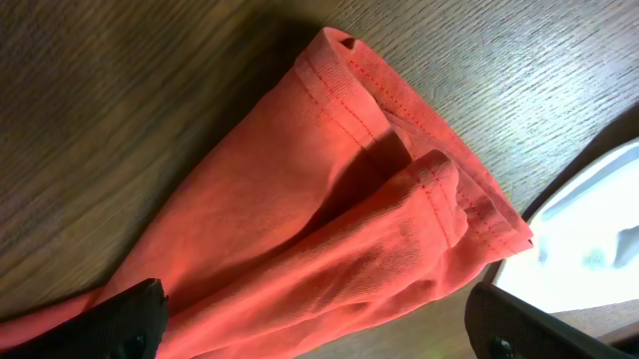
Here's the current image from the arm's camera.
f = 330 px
- Check which of pixel [28, 166] and pixel [242, 53] is farther from the camera.
- pixel [28, 166]
- Is pixel [569, 276] more distant from the camera than 9.9 centimeters? (yes/no)
- yes
- How far is it from pixel [634, 110] over to pixel [576, 232]? No need to be exact.
- 7 centimeters
- Need depth of pixel [517, 334] from the camera. No need to be exact.
- 7 centimeters
- i need the depth for pixel [370, 251]
No need to be exact.
- 15 centimeters
